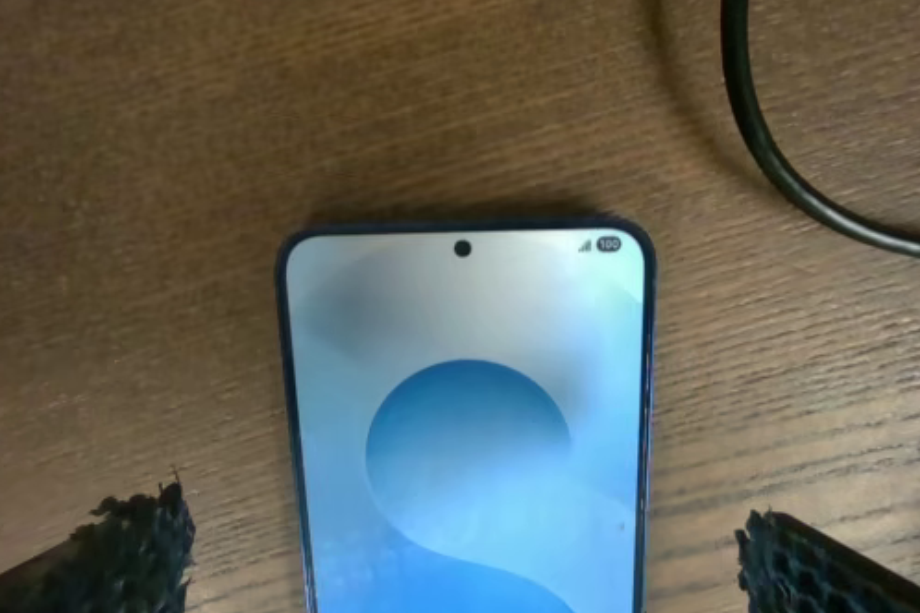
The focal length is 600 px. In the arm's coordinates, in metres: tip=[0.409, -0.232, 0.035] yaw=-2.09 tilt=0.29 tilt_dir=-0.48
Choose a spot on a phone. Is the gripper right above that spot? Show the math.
Phone: pixel (466, 329)
Spot straight below the gripper: (475, 453)
Offset right in the picture ≈ -0.002 m
Offset up in the picture ≈ 0.028 m
Picture right, in the arm's axes = (cos(yaw), sin(yaw)) = (cos(-2.09), sin(-2.09)) = (-0.496, -0.868)
Picture up, in the arm's axes = (-sin(yaw), cos(yaw)) = (0.868, -0.496)
Move = offset right · picture right + offset up · picture up = -0.002 · (-0.496, -0.868) + 0.028 · (0.868, -0.496) = (0.025, -0.012) m
Goal = tip + move = (0.409, -0.232) + (0.025, -0.012) = (0.434, -0.244) m
Distance to move = √(0.025² + (-0.012)²) = 0.028 m
Lined up (within 0.02 m)? 0.028 ≥ 0.02, so no
